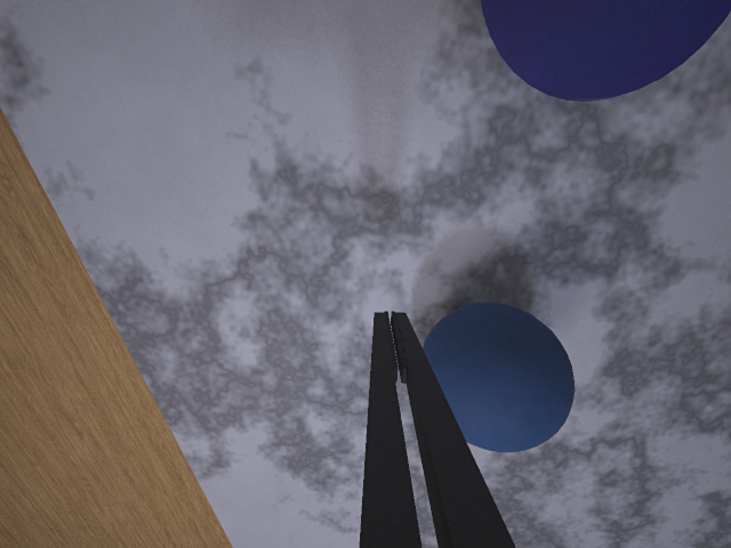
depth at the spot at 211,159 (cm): 13.2
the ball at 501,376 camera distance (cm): 9.8
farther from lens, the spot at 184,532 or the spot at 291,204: spot at 184,532
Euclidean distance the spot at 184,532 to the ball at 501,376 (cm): 150.5
